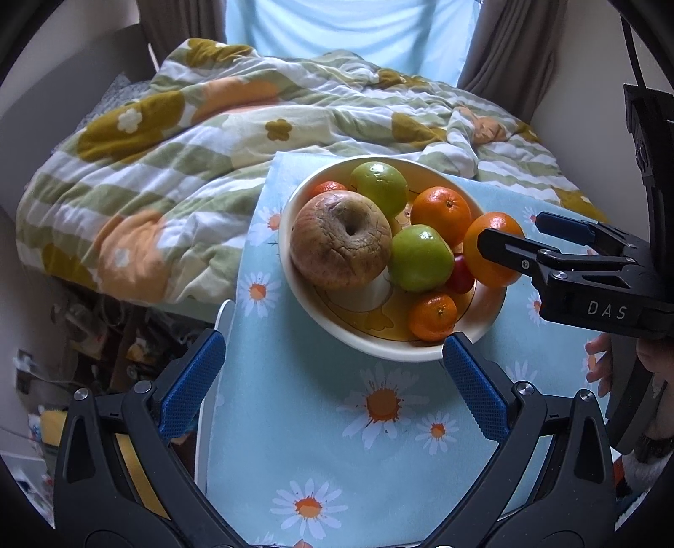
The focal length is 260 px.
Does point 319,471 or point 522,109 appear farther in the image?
point 522,109

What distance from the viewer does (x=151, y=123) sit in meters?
0.501

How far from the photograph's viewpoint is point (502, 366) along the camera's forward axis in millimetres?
183

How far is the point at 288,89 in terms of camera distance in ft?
2.205

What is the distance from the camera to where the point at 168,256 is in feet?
1.359

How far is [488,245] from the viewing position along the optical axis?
0.134m

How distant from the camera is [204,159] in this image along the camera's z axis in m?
0.514

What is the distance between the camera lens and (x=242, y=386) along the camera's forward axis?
0.163 m

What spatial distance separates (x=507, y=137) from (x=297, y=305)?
100.6 cm

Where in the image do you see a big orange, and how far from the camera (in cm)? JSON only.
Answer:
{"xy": [496, 274], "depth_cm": 16.5}

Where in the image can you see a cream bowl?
(291, 211)

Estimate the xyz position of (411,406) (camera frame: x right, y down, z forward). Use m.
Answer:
(0.057, 0.111, 0.166)

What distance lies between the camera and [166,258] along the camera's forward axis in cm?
41.4

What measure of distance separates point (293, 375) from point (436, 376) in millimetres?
111

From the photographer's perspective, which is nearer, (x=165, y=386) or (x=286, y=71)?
(x=165, y=386)

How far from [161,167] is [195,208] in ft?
0.555

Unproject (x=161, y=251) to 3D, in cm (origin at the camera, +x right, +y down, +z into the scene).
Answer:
(-33.3, -1.3, 41.8)

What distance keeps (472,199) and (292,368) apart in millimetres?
228

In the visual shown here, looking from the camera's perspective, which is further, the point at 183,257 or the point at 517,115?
the point at 517,115
